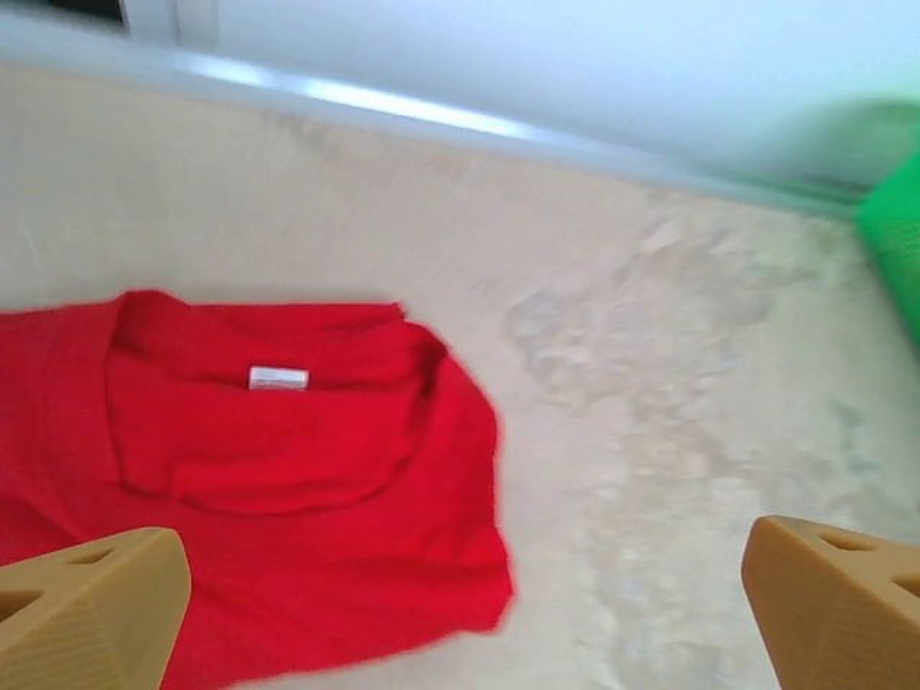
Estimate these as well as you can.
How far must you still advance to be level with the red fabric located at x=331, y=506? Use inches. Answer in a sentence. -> Measured along the approach axis, the fingertips are short of the red fabric located at x=331, y=506 by 4.9in.
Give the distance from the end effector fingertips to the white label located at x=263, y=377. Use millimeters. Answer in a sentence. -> The gap from the gripper tips to the white label located at x=263, y=377 is around 190mm.
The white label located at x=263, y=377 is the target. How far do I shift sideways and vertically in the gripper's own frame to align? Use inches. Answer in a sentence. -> The alignment correction needed for the white label located at x=263, y=377 in the gripper's own frame is 3.6in to the left and 2.3in down.
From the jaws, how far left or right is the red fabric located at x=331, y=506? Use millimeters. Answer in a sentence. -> The off-center distance of the red fabric located at x=331, y=506 from the gripper centerline is 57mm to the left.
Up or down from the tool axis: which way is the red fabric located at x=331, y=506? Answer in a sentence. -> In the gripper's frame, pointing straight at the red fabric located at x=331, y=506 requires the gripper to move down.
